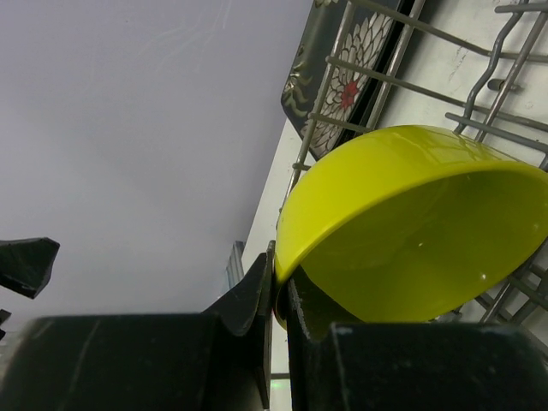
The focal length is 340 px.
What's the distance to the yellow-green bowl seen at x=411, y=231 from the camera position in cm?
roughly 17.8 centimetres
How far away does pixel x=14, y=194 sit from the point where this was shot in cm?
roughly 54.1 centimetres
Can you tell how far pixel x=500, y=216 is from the camera in cm?
roughly 14.3 centimetres
Quick one: depth of pixel x=73, y=232 in cm?
roughly 60.0 centimetres
What distance separates pixel x=96, y=44 from the camera in cm?
roughly 46.0 centimetres
Which has the larger depth value, pixel x=416, y=44 or pixel x=326, y=215?
pixel x=416, y=44
So how far away from us is pixel x=41, y=215 in this picture in cm?
roughly 57.0 centimetres
